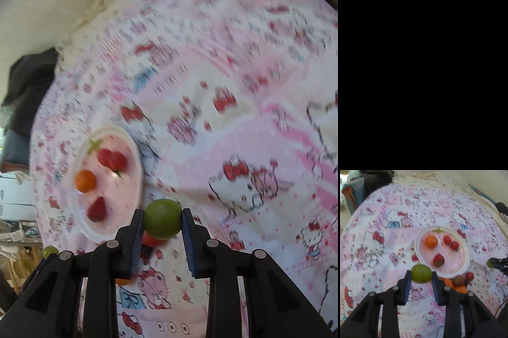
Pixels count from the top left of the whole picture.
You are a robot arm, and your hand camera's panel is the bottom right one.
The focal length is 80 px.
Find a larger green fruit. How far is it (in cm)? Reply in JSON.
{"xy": [421, 273], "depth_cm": 10.6}
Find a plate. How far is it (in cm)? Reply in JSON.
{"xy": [467, 252], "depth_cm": 25.6}
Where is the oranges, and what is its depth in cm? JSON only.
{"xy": [460, 289], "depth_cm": 17.1}
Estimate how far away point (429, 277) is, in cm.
10.8
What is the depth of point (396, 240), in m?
0.246
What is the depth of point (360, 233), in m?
0.204
